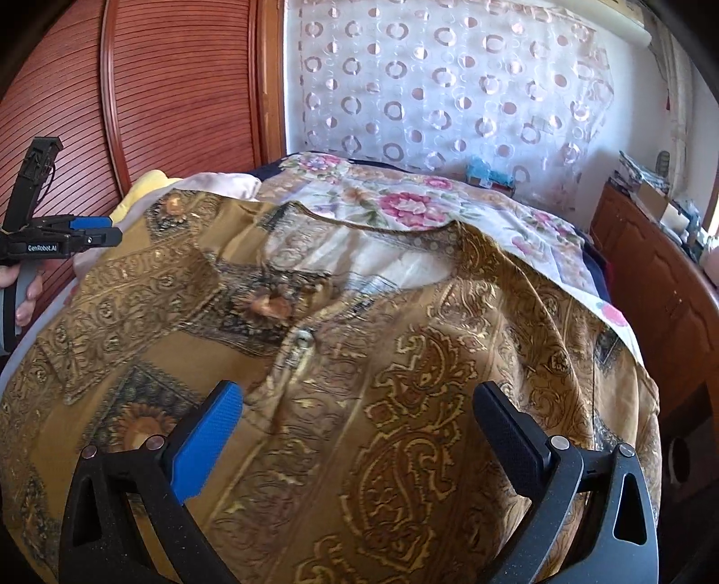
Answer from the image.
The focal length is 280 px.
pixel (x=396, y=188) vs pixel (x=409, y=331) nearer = Pixel (x=409, y=331).
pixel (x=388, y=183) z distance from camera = 106.6 centimetres.
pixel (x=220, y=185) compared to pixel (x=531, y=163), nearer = Pixel (x=220, y=185).
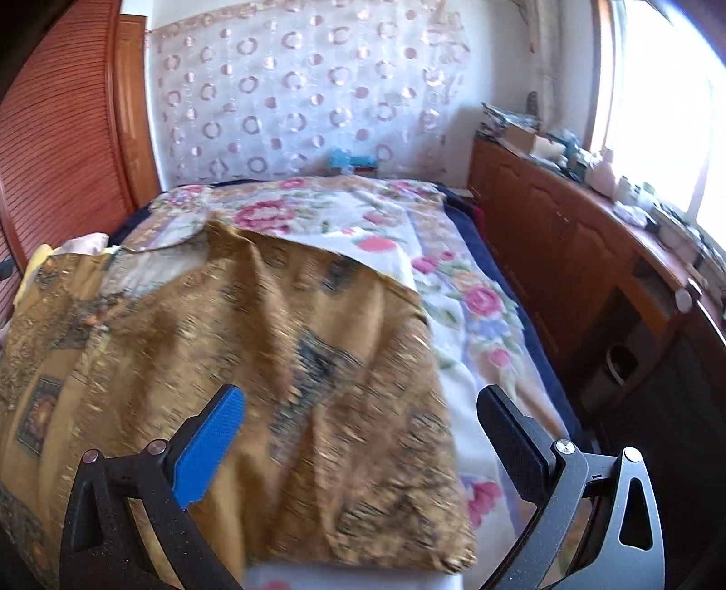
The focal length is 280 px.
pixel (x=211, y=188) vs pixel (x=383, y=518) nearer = Pixel (x=383, y=518).
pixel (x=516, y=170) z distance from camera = 120.8 centimetres.
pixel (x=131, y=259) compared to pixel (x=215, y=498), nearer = Pixel (x=215, y=498).
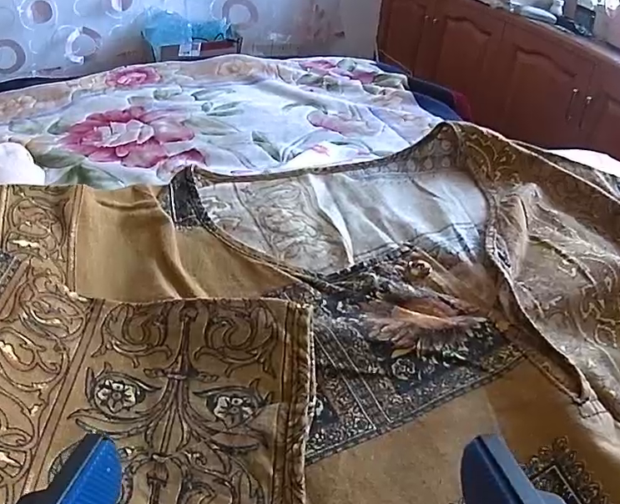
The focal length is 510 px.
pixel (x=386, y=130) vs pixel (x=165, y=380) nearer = Pixel (x=165, y=380).
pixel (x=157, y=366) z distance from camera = 18.8 centimetres.
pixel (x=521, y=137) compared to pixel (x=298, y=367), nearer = Pixel (x=298, y=367).
